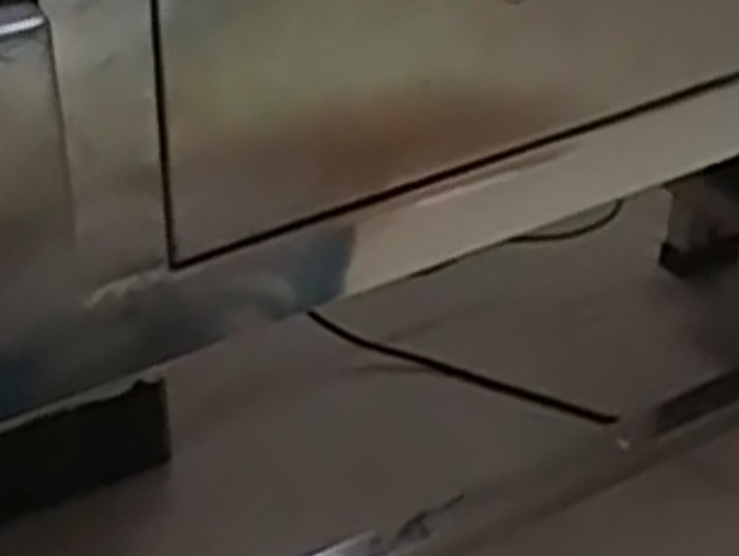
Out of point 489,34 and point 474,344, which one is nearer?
point 489,34

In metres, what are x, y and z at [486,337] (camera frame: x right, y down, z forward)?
(0.118, 0.059, 1.445)

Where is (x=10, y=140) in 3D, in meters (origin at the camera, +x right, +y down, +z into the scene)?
(-0.083, -0.032, 0.313)

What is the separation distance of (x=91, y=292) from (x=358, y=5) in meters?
0.102

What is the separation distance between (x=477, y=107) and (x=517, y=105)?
15mm

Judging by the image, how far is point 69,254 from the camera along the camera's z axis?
1.136 ft

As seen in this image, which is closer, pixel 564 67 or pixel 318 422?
pixel 564 67

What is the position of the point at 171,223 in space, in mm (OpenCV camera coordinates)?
(-52, -14, 363)

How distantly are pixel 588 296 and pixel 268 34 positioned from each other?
3.793ft

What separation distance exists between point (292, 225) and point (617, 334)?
115.6cm

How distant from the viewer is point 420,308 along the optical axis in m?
1.376

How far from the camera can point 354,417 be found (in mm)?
1353

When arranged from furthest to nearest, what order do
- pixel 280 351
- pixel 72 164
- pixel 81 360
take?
pixel 280 351 > pixel 81 360 > pixel 72 164

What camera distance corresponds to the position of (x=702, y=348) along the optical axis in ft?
5.094

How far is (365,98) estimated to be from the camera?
377 mm

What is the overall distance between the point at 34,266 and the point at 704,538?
33.66 inches

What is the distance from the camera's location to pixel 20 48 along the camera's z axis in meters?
0.301

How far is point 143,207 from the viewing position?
354mm

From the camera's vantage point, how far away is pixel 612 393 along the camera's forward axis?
153.8 cm

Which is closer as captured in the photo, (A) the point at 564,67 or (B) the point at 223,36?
(B) the point at 223,36

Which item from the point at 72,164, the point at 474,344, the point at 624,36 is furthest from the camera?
the point at 474,344

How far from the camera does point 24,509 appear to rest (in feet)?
3.849

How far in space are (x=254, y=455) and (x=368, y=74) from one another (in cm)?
95.8
